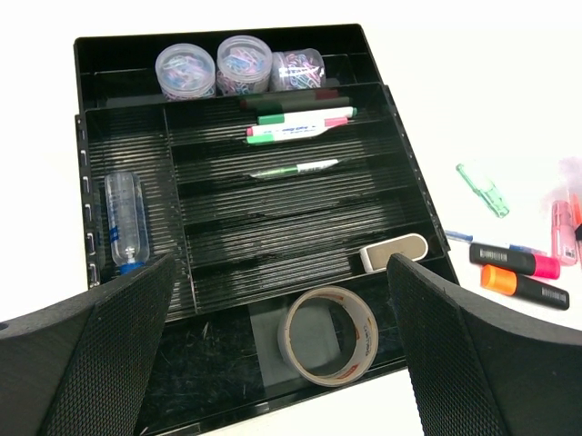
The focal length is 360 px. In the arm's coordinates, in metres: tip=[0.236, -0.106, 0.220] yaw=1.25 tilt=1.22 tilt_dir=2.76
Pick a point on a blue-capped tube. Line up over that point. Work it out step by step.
Blue-capped tube: pixel (125, 222)
Where the gripper would land: (250, 325)
Gap right in the image ≈ -0.120 m
Gap up in the image ≈ 0.086 m
Image right, in the arm's axes = (cos(yaw), sin(yaw)) = (cos(1.25), sin(1.25)) = (0.315, 0.949)
Image up, in the arm's axes = (-sin(yaw), cos(yaw)) = (-0.949, 0.315)
Move = gap right × image right + gap up × image up = -0.120 × (0.315, 0.949) + 0.086 × (-0.949, 0.315) = (-0.119, -0.087) m
New position = tip + move = (0.236, -0.106) + (-0.119, -0.087) = (0.117, -0.193) m
Distance to move = √((-0.119)² + (-0.087)²) = 0.147 m
Lined up before the move (within 0.02 m)? 0.147 ≥ 0.02, so no
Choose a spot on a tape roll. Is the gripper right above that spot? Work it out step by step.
Tape roll: pixel (329, 337)
Where the gripper would land: (250, 325)
Gap right in the image ≈ 0.078 m
Gap up in the image ≈ -0.011 m
Image right, in the arm's axes = (cos(yaw), sin(yaw)) = (cos(1.25), sin(1.25)) = (0.315, 0.949)
Image up, in the arm's axes = (-sin(yaw), cos(yaw)) = (-0.949, 0.315)
Move = gap right × image right + gap up × image up = 0.078 × (0.315, 0.949) + (-0.011) × (-0.949, 0.315) = (0.035, 0.071) m
New position = tip + move = (0.236, -0.106) + (0.035, 0.071) = (0.271, -0.035) m
Distance to move = √(0.035² + 0.071²) = 0.079 m
Lined up (within 0.02 m)? 0.079 ≥ 0.02, so no
